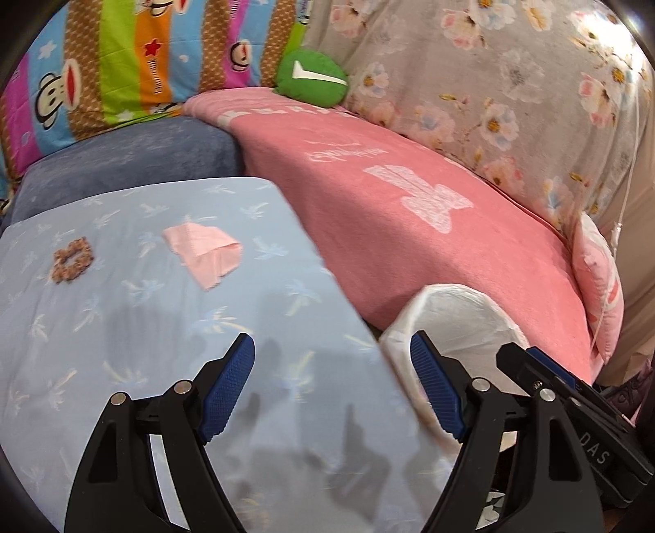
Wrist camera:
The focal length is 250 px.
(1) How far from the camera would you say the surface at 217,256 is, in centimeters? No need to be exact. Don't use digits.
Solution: twenty-eight centimetres
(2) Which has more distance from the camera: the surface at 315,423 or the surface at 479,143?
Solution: the surface at 479,143
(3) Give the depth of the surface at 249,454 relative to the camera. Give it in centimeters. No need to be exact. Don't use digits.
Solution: fifteen centimetres
